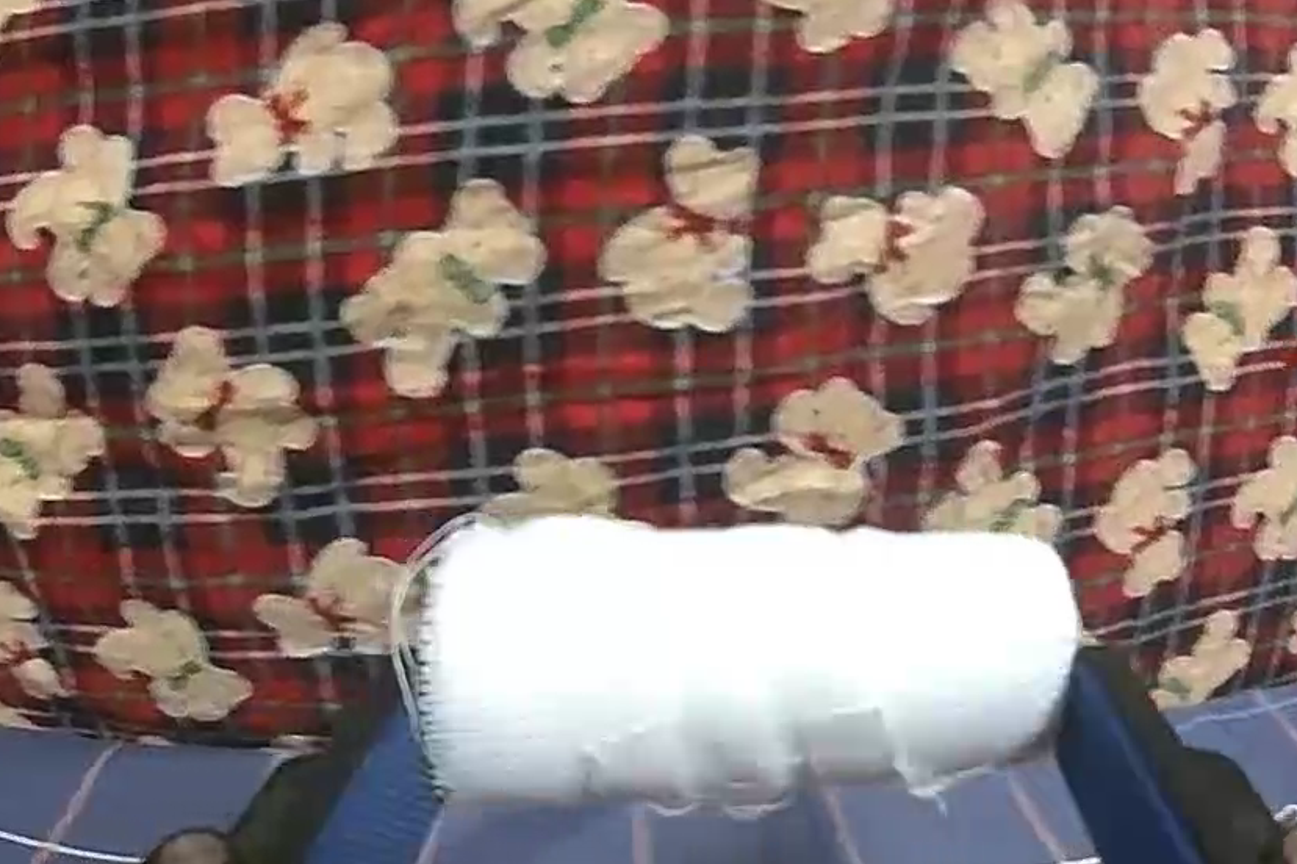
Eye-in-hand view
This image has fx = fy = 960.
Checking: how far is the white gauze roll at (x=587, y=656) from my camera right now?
About 10.2 centimetres.
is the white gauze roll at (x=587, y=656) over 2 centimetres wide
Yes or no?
Yes
